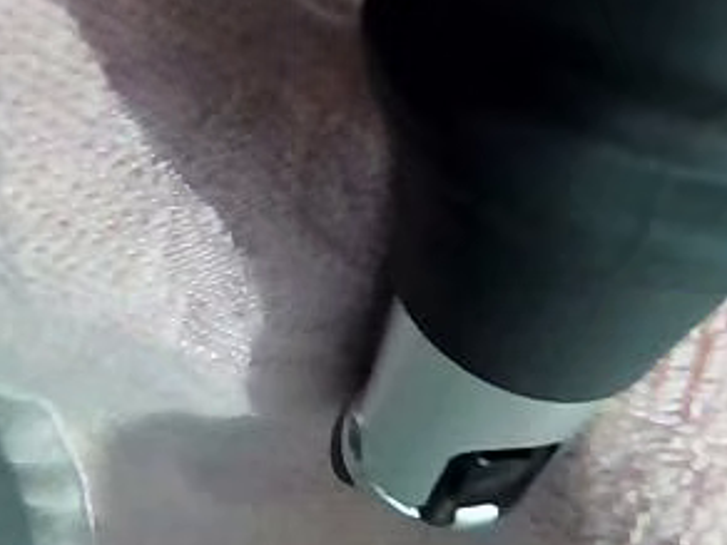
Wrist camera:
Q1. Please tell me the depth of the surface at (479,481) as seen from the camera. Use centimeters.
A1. 8.2

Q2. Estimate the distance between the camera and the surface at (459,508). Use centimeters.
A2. 8.3

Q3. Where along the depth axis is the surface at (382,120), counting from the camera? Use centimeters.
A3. 7.8

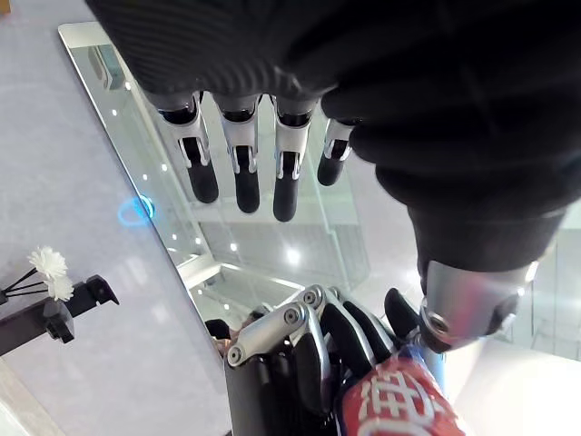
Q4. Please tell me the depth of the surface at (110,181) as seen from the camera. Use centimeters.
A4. 46.4

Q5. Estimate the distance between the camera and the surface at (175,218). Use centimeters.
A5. 53.3

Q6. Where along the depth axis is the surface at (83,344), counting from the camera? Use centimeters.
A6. 43.8

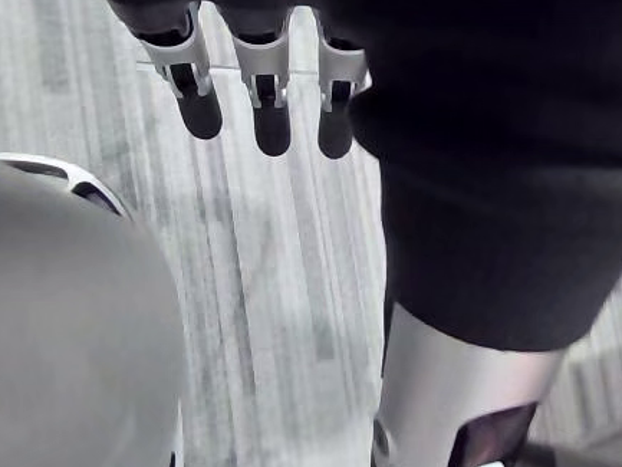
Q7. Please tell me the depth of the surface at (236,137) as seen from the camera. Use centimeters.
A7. 70.5

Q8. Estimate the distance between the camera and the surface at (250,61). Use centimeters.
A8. 14.4

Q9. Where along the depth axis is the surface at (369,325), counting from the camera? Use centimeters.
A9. 74.7

